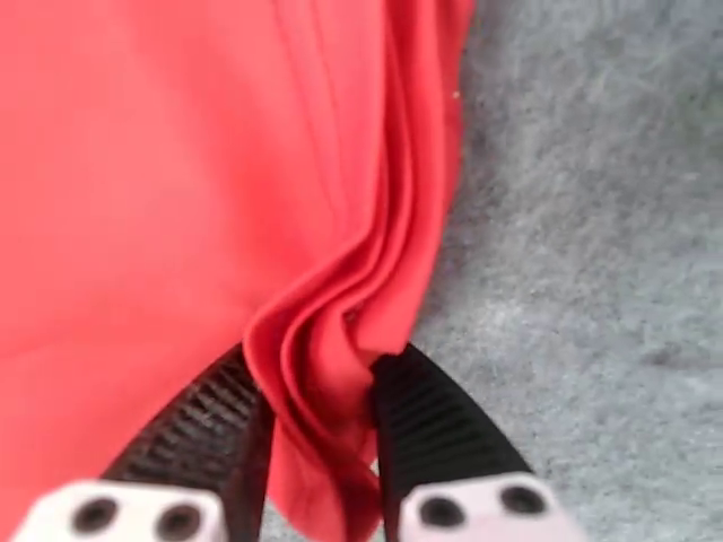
I need to know: is point (633, 263) over 0.2 m from the camera? (yes/no)
Answer:
No.
Distance of point (464, 454) from the lens? In metres, please. Tell me briefly.
Answer:
Approximately 0.09 m.
Depth of point (366, 238) from the viewer? In metres, please. Tell me briefly.
Answer:
About 0.10 m from the camera.
If you stretched a string from point (460, 130) straight to point (310, 359), how long would it be? In metres, please. Tell me briefly.
Answer:
It's about 0.06 m.
Report the depth value at point (665, 242). In metres, please. Tell me briefly.
Answer:
Approximately 0.11 m.
